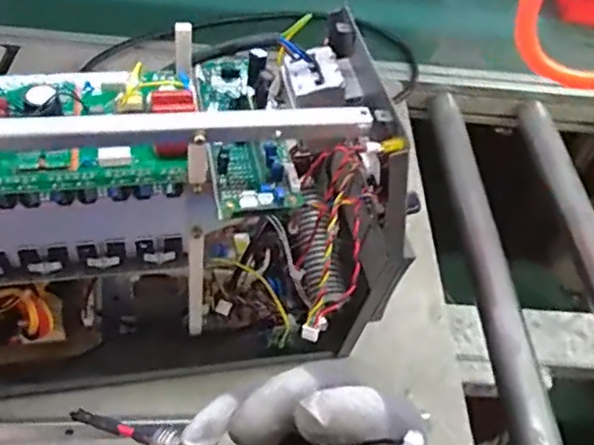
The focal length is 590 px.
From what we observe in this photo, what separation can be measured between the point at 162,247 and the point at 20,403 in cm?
21.5

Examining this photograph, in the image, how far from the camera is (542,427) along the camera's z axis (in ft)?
2.060

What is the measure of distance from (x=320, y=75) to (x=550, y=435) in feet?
1.437

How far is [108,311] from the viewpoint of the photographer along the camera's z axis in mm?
627

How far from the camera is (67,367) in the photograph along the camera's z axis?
56.1 centimetres

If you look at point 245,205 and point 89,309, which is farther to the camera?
point 89,309

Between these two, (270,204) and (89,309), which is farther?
(89,309)

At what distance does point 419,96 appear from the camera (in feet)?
3.133

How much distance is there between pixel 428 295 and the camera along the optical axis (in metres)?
0.691

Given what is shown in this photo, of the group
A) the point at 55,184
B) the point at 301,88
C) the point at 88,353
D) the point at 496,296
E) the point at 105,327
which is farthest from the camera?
the point at 496,296

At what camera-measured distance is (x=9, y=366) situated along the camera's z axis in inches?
22.11

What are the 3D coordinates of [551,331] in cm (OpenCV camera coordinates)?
(40.0, 17.1, 96.9)

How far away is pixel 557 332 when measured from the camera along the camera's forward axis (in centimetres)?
96.4

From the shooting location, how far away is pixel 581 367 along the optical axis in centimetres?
92.0

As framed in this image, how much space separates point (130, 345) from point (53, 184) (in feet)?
0.730

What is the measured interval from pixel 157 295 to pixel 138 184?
18.3 cm

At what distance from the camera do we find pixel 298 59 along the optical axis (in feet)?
1.655

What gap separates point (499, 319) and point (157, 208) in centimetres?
42.8

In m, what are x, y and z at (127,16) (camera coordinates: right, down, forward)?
(-0.304, -0.369, 1.014)

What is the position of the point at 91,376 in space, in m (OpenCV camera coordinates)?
(-0.198, 0.147, 0.560)

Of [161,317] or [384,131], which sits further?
[161,317]

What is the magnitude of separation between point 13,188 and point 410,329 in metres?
0.435

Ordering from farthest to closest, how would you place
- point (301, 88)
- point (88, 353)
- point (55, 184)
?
1. point (88, 353)
2. point (301, 88)
3. point (55, 184)
